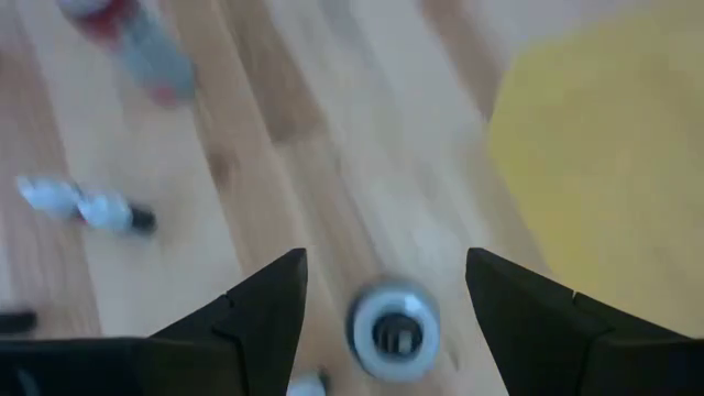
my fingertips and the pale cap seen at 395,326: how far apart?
0.020 meters
